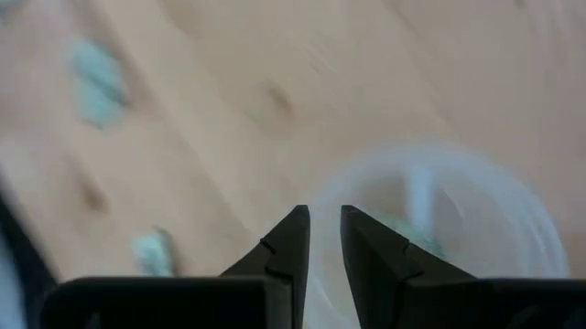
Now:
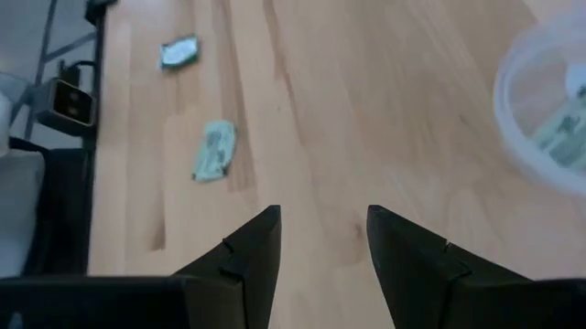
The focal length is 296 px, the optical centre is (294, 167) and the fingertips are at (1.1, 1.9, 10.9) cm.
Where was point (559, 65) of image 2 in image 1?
out of view
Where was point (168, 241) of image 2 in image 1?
[110, 206]
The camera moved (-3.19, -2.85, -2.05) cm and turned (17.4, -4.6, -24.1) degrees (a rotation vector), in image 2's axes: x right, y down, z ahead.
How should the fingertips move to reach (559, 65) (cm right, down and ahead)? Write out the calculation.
In image 1: out of view, so can't triangulate
Depth by eye ≈ 18.5 cm
Right of the camera ≈ 16.8 cm
Down from the camera ≈ -6.5 cm
From the fingertips = (right, down, depth) - fingertips = (16.8, -6.5, 18.5) - (1.1, 1.9, 10.9) = (15.7, -8.4, 7.6) cm
Between the fingers? no
